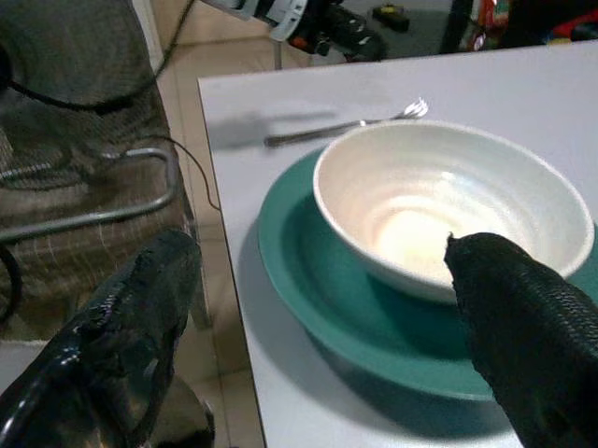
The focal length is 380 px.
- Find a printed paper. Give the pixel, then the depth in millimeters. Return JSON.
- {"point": null, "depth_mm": null}
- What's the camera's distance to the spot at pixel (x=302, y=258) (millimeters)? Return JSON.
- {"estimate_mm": 254}
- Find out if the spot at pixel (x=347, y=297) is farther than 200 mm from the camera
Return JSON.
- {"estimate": true}
